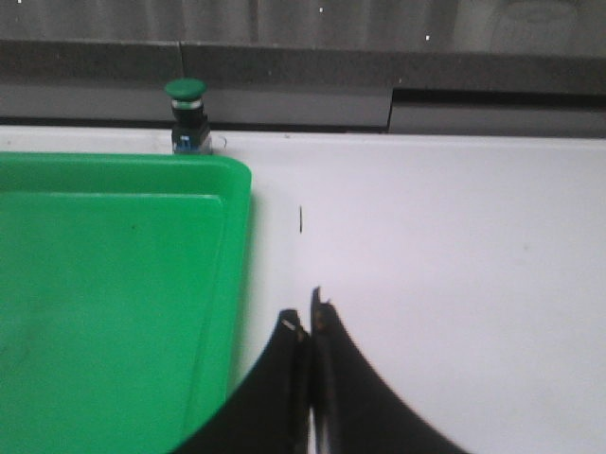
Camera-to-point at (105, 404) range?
Somewhere near 0.251 m.
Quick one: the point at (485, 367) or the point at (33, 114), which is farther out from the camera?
Looks like the point at (33, 114).
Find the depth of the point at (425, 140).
It's about 0.525 m away.
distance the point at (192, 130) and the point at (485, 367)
Around 0.318 m, point to point.
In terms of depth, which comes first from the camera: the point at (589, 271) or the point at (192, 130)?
That's the point at (589, 271).
